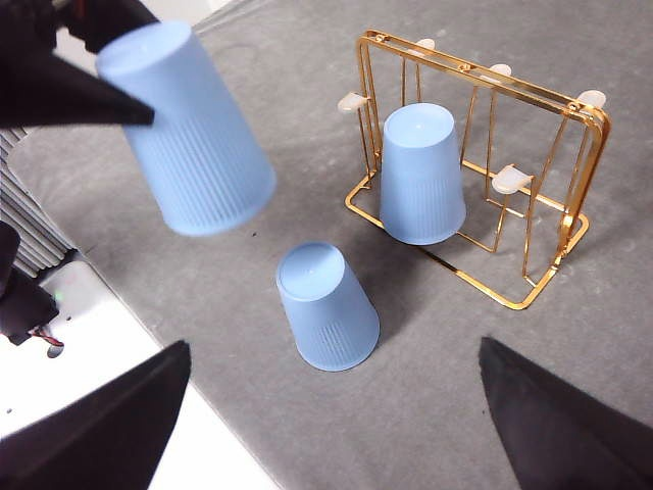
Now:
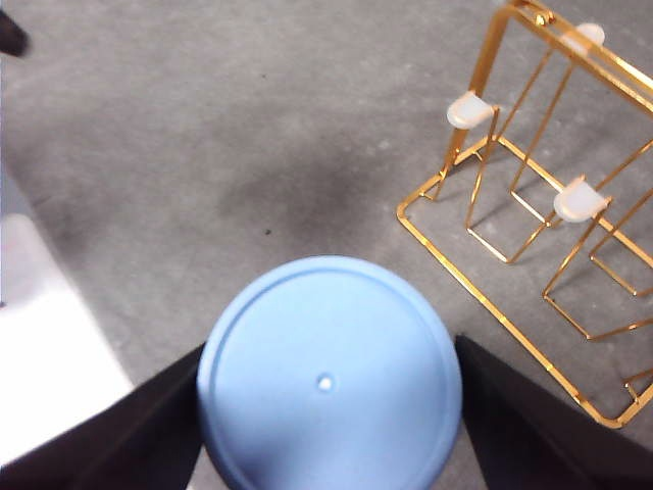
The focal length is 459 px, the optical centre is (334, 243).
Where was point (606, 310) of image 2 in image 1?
[505, 233]
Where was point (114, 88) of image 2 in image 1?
[136, 167]
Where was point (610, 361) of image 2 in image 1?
[513, 266]
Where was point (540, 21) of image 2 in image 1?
[379, 40]
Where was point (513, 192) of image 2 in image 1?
hidden
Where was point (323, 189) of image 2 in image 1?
[291, 199]
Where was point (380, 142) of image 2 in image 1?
[328, 161]
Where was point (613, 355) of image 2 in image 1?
[515, 261]
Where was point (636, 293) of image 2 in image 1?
[525, 217]
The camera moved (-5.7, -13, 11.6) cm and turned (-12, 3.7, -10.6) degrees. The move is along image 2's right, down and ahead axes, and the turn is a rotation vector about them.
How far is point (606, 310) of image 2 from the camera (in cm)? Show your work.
Match in image 1: (505, 233)
Lens distortion: small
With the camera's turn undone = (505, 233) rotated by (12, -3.7, 10.6) degrees = (483, 166)
Shift in y = 166 − 310 = -144 px
Pixels from centre = 166 − 243 = -77 px
Depth = (focal length × move down − pixels from centre × move ahead) / shift = (459 × (-13) − (-77) × 11.6) / (-144) = (-5967 − (-893.2)) / (-144) = -5073.8 / (-144) = 35.2 cm
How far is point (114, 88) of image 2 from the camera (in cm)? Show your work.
Match in image 1: (136, 167)
Lens distortion: small
With the camera's turn undone = (136, 167) rotated by (12, -3.7, 10.6) degrees = (113, 17)
Shift in y = 17 − 88 = -71 px
Pixels from centre = 17 − 243 = -226 px
Depth = (focal length × move down − pixels from centre × move ahead) / shift = (459 × (-13) − (-226) × 11.6) / (-71) = (-5967 − (-2621.6)) / (-71) = -3345.4 / (-71) = 47.1 cm
